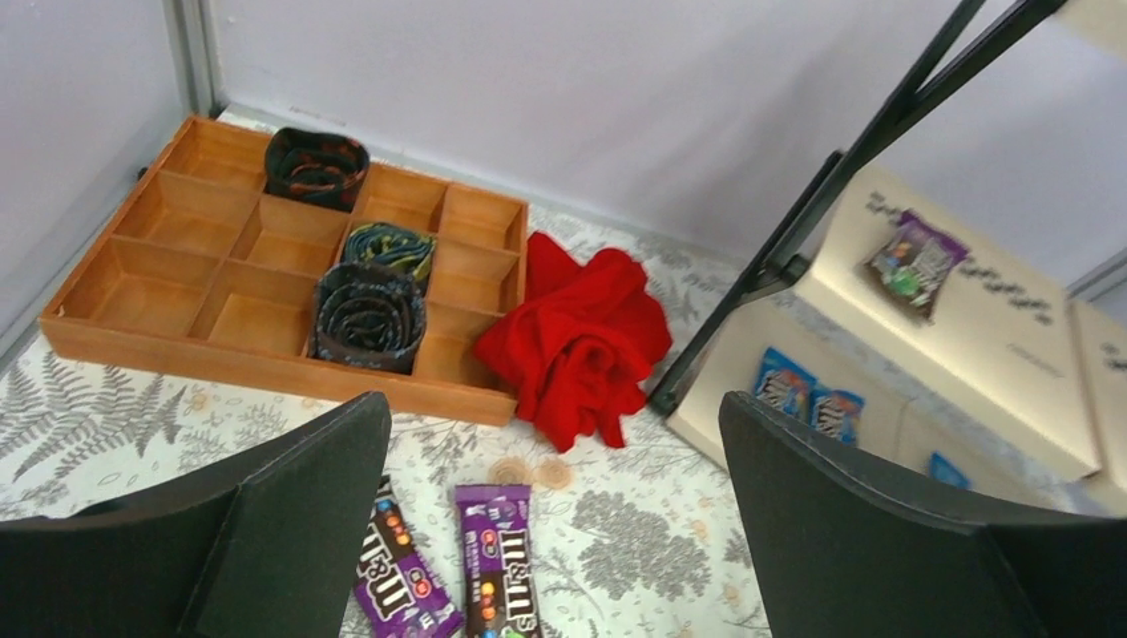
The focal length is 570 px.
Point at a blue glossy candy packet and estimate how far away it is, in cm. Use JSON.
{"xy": [784, 382], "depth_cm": 60.7}
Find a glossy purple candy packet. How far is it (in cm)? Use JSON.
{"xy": [503, 614], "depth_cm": 40.0}
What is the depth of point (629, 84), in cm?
63.0
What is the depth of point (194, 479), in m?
0.09
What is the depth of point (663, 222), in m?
0.77
